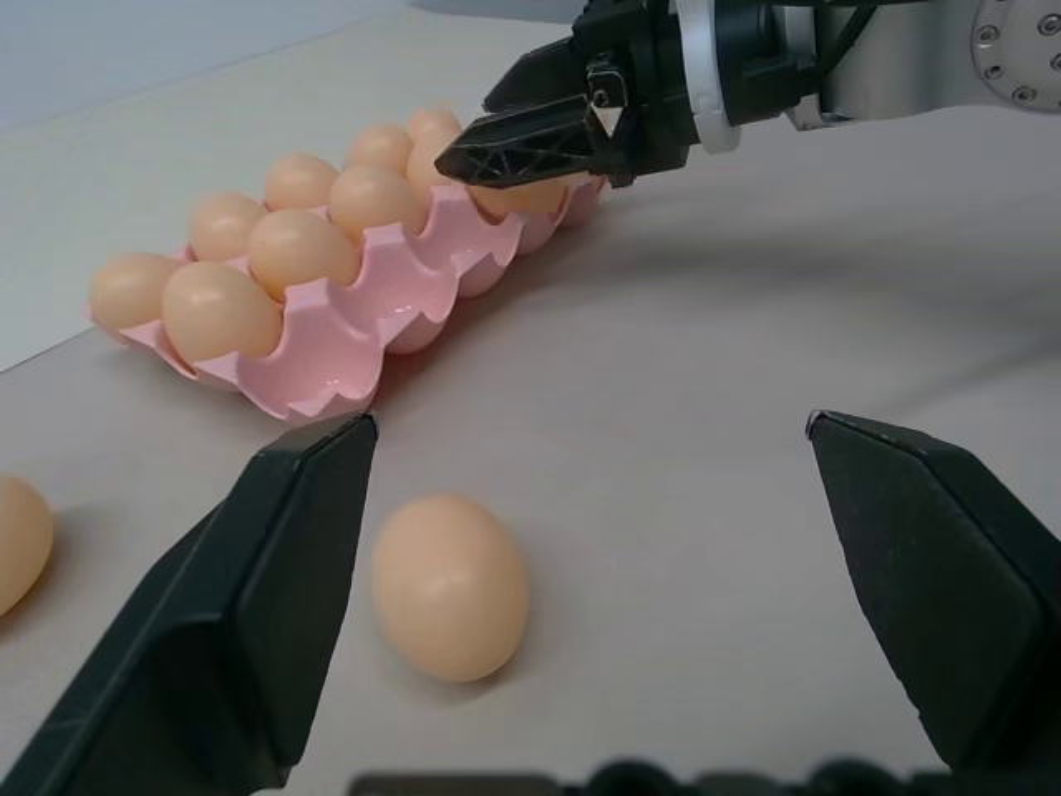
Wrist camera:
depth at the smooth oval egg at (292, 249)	25.5 centimeters
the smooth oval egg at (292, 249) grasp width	3.8 centimeters
